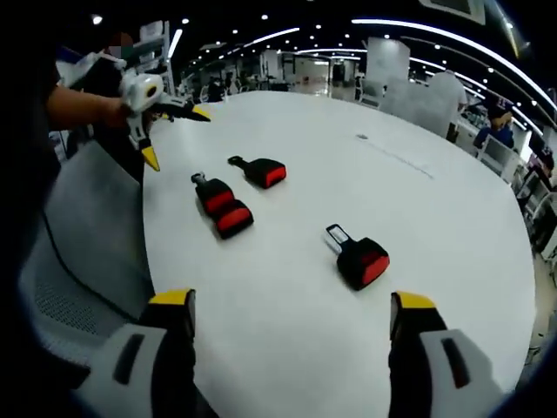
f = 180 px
Of the surface at (331, 80) and the surface at (369, 152), the more distant from the viewpoint is the surface at (331, 80).
Of the surface at (379, 327) and the surface at (231, 184), nearest the camera position is the surface at (379, 327).
Measured point to point, the surface at (369, 152) and the surface at (331, 80) are 5.10 m apart.
From where the picture was taken, the surface at (312, 88) is about 4.35 m away.
Comparing the surface at (312, 67) and the surface at (136, 144), the more distant object is the surface at (312, 67).
